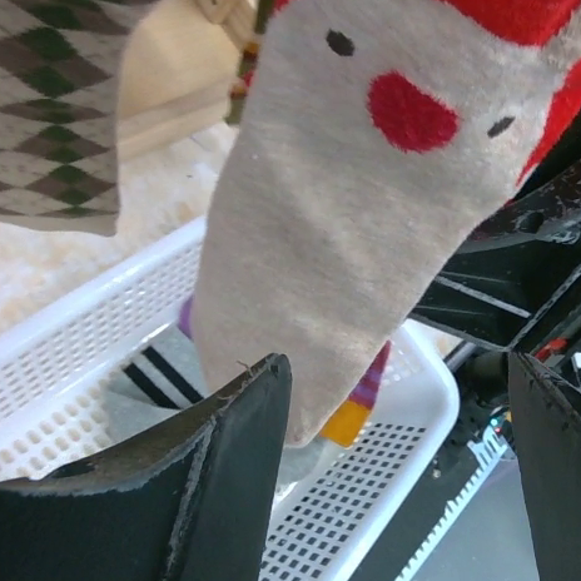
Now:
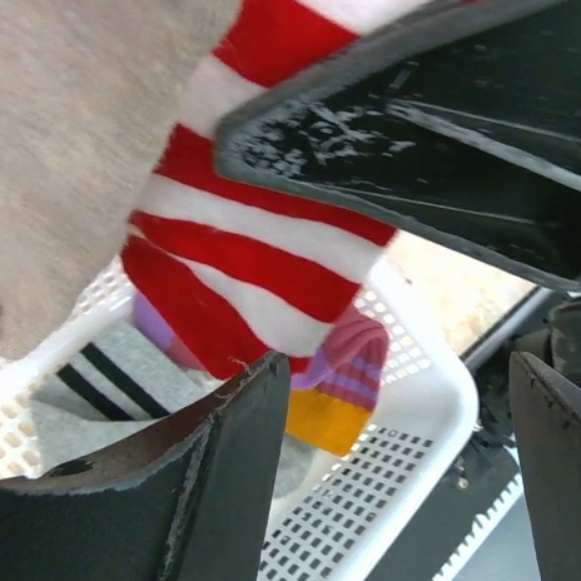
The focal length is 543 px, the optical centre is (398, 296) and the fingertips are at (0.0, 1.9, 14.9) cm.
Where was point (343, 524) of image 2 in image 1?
[349, 505]
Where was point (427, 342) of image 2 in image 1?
[419, 349]
